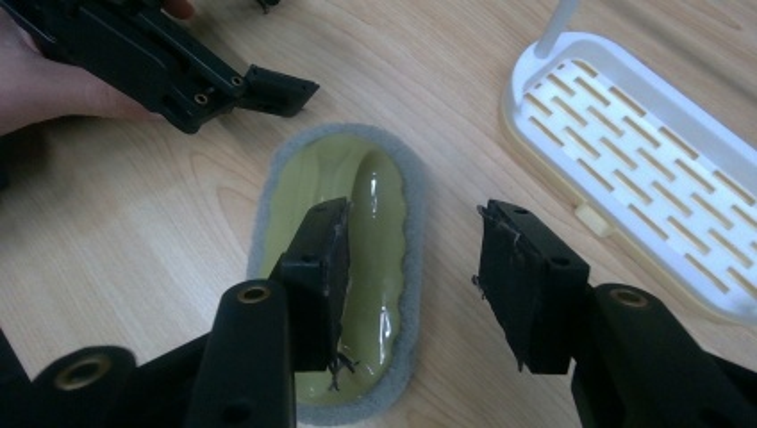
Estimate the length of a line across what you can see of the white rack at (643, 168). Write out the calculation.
Physical span ≈ 7.8 cm
Edge pixels: (597, 235), (703, 109)
Span in the image = √((703 − 597)² + (235 − 109)²) = 165 px
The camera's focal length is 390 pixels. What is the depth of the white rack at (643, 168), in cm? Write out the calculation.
Depth = focal length × physical span / span in the image = 390 × 7.8 / 165 = 18.4 cm
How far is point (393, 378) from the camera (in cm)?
15.9
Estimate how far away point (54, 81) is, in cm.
16.6
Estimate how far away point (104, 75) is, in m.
0.16
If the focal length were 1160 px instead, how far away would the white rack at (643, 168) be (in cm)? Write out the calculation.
Depth = focal length × physical span / span in the image = 1160 × 7.8 / 165 = 54.8 cm
